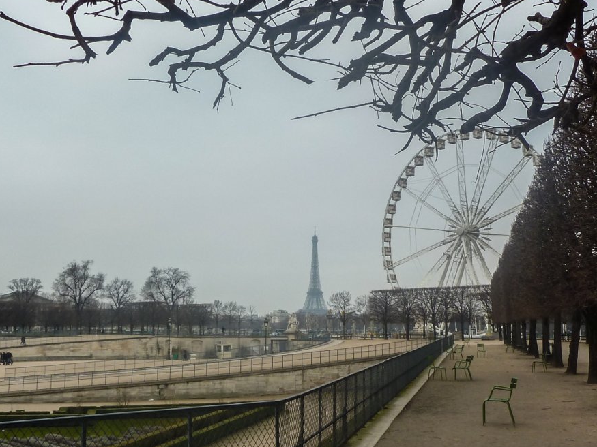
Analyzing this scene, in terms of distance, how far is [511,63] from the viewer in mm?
3296

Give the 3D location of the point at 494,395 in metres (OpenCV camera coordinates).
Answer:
(5.28, 4.63, 18.75)

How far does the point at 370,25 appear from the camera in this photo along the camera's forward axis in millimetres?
3108

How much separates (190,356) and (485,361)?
42.7 metres

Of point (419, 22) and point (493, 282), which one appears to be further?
point (493, 282)

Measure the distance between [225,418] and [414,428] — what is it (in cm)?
632

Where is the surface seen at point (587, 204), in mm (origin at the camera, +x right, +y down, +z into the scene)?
(5661, -376, 13816)

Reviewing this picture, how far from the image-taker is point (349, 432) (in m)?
11.8

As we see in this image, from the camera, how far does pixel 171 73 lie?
335cm

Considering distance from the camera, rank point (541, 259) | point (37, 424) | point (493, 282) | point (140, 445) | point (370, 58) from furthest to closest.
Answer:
point (493, 282) → point (541, 259) → point (140, 445) → point (37, 424) → point (370, 58)

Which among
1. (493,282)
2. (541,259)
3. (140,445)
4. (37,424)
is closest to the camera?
(37,424)

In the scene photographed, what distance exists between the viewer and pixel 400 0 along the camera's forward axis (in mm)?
3202

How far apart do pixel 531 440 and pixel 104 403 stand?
26.7 m

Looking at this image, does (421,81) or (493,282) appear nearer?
(421,81)

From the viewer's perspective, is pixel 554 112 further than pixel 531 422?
No

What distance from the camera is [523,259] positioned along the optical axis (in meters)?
27.5

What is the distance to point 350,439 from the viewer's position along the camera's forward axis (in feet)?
38.5

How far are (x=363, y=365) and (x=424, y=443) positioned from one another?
2776cm

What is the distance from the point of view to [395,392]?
19261 mm

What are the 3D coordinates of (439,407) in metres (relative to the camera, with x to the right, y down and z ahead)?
(3.42, 4.46, 16.90)

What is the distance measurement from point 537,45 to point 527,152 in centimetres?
3500

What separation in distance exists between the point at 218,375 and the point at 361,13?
116 ft

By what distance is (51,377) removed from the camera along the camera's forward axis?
3857 cm
